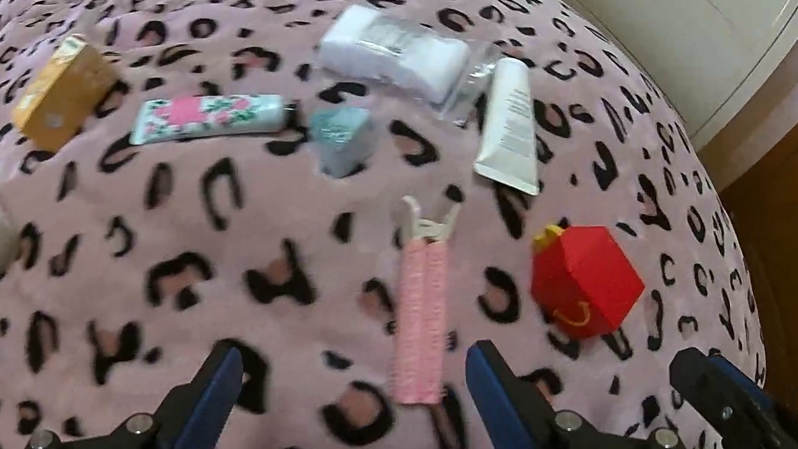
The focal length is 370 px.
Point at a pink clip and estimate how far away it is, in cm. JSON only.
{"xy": [421, 309], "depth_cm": 17.6}
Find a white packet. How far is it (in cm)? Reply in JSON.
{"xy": [395, 54], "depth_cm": 21.1}
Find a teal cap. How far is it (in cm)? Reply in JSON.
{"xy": [340, 138], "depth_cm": 19.8}
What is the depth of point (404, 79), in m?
0.220
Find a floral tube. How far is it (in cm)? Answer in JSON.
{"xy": [211, 118], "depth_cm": 20.8}
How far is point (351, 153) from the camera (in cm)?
20.4
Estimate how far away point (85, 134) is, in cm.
20.9
